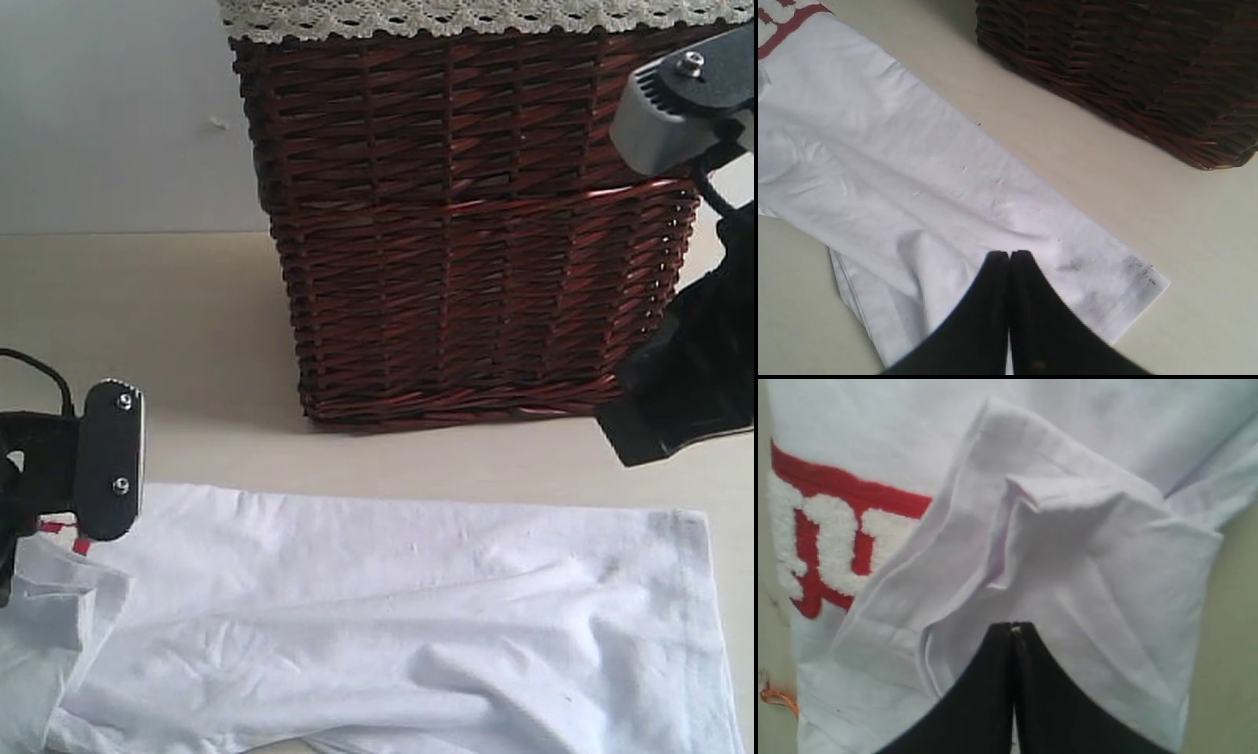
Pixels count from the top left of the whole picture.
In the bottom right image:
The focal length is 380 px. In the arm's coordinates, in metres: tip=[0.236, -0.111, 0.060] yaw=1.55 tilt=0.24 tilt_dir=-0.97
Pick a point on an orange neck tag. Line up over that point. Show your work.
Orange neck tag: pixel (776, 698)
Where the gripper would land: (1040, 540)
Gap right in the image ≈ -0.196 m
Gap up in the image ≈ -0.158 m
Image right, in the arm's axes = (cos(yaw), sin(yaw)) = (cos(1.55), sin(1.55)) = (0.021, 1.000)
Image up, in the arm's axes = (-sin(yaw), cos(yaw)) = (-1.000, 0.021)
Move = gap right × image right + gap up × image up = -0.196 × (0.021, 1.000) + (-0.158) × (-1.000, 0.021) = (0.154, -0.199) m
Target = tip + move = (0.236, -0.111) + (0.154, -0.199) = (0.390, -0.310) m
Distance to move = √(0.154² + (-0.199)²) = 0.252 m
Lined up before moving (within 0.02 m)? 0.252 ≥ 0.02, so no
